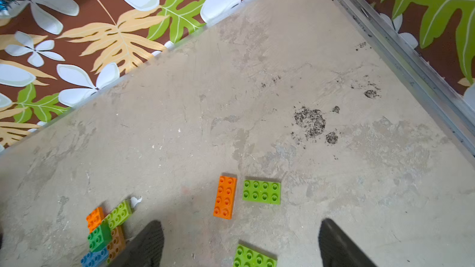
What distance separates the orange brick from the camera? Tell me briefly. From the viewpoint of this photo, the orange brick is 13.9 in away.
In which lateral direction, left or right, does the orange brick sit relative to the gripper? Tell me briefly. Aligning the TCP with the orange brick requires a shift to the left.
